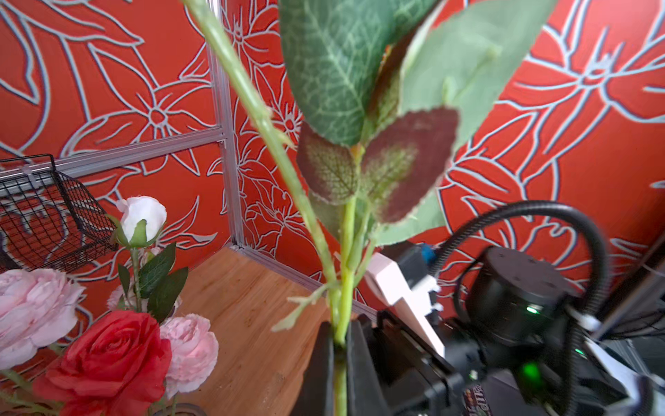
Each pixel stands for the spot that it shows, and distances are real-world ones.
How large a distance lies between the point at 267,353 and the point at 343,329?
0.61 metres

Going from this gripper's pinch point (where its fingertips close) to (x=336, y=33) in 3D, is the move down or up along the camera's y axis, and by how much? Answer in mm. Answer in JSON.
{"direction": "up", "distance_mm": 82}

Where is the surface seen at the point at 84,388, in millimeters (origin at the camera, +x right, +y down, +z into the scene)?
(-196, 136, 180)

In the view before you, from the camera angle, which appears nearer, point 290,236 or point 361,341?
point 361,341

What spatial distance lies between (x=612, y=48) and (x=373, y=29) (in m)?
0.53

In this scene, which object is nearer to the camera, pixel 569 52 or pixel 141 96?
pixel 569 52

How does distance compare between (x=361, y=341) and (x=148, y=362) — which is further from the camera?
(x=148, y=362)

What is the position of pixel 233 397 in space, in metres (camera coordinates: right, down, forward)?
(-0.223, 0.393, 0.495)

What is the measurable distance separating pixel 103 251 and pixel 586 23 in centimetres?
101.0

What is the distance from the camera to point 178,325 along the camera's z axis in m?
0.27

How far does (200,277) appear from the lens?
29.25 inches

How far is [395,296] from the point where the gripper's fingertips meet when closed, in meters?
0.10

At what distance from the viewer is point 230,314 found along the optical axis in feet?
2.12

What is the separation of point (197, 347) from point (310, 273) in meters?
0.59

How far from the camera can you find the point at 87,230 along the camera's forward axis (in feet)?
1.64

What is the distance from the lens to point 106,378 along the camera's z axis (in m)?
0.19

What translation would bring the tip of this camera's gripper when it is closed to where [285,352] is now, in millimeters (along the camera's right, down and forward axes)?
(-130, 306, 489)

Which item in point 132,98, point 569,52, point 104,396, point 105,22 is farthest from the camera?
point 132,98

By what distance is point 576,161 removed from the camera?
16.26 inches

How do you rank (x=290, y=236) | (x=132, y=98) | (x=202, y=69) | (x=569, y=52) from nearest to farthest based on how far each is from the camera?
(x=569, y=52) < (x=132, y=98) < (x=202, y=69) < (x=290, y=236)

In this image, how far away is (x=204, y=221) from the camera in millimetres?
786

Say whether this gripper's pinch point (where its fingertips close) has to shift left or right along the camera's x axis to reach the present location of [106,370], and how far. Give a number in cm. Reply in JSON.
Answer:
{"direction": "left", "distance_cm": 19.2}

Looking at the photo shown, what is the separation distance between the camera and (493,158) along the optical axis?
0.47 m

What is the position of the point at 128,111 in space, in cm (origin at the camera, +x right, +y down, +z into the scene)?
(-46.5, -18.4, 51.5)

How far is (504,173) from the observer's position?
46.8cm

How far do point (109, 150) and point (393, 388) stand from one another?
0.66m

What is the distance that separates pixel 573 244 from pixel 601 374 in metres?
0.35
